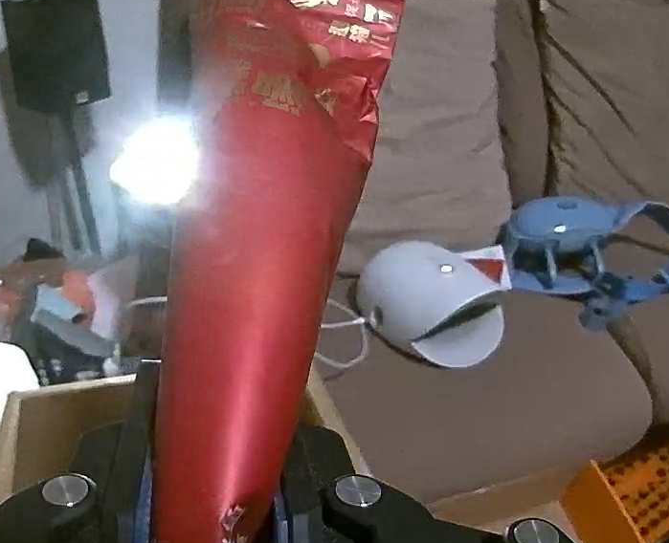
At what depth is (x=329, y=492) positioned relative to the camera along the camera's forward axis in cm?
8.5

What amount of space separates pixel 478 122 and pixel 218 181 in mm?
1037

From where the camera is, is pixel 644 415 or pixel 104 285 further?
pixel 104 285

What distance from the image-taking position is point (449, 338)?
81.7 centimetres

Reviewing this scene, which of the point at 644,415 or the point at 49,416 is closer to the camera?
the point at 49,416

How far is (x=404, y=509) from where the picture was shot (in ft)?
0.270

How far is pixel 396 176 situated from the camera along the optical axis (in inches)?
39.51

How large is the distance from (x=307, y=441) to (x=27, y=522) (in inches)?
1.94

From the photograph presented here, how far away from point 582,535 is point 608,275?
418 millimetres

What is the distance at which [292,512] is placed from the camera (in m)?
0.081

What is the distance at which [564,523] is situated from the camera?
0.750m

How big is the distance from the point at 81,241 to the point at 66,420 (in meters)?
0.956

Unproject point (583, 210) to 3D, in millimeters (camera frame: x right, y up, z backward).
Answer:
(438, 96, -960)

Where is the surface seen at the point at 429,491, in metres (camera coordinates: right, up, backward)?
(0.121, -0.261, -0.666)

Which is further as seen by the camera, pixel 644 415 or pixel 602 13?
pixel 602 13

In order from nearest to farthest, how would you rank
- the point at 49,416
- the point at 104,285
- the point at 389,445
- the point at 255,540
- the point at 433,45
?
the point at 255,540, the point at 49,416, the point at 389,445, the point at 104,285, the point at 433,45

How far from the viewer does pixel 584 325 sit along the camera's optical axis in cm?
88.2

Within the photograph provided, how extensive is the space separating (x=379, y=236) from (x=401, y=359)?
255 mm

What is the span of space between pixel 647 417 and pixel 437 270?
0.404 meters

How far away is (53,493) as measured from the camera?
7.4 centimetres

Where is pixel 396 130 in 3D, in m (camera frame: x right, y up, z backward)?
(0.113, 0.242, -1.007)

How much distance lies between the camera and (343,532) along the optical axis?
0.264 feet

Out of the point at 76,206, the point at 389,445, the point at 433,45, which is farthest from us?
the point at 76,206
